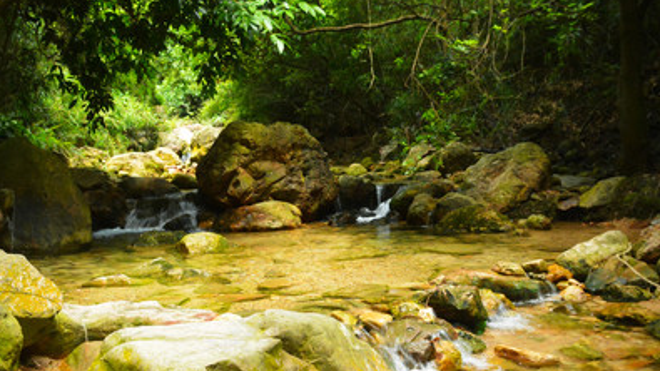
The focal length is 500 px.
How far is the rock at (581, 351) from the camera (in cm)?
329.1
